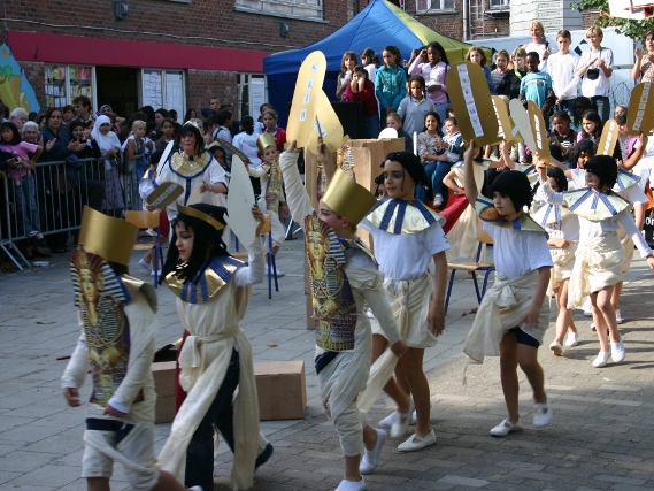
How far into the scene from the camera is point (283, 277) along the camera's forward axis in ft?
39.9

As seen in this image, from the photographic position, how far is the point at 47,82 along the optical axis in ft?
59.8

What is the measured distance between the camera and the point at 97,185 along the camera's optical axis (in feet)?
47.8

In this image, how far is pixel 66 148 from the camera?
46.5 feet

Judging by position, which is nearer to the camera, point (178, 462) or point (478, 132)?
point (178, 462)

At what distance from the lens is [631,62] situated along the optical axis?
18213 mm

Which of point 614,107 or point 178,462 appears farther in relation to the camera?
point 614,107

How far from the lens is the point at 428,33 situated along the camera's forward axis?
703 inches

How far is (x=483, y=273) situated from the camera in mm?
12274

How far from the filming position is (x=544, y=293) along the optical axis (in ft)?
19.4

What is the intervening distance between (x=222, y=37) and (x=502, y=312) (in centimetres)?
1833

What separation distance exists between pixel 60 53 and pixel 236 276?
1466 centimetres

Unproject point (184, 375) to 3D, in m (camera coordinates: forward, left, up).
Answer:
(5.16, 0.72, -0.65)

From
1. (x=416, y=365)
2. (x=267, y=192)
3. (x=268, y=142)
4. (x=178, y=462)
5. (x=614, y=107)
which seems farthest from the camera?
(x=614, y=107)

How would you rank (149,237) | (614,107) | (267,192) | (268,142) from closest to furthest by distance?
(268,142) → (267,192) → (149,237) → (614,107)

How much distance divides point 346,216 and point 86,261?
1346 mm

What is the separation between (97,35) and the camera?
19574mm

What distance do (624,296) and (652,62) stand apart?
5164 mm

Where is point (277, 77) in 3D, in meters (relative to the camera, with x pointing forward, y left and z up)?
(18.58, 0.90, 3.04)

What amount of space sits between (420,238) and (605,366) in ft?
9.01

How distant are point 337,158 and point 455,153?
5.05 m

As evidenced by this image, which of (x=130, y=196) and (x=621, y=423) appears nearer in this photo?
(x=621, y=423)

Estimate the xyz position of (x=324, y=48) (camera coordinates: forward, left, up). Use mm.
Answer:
(17986, 40, 3453)
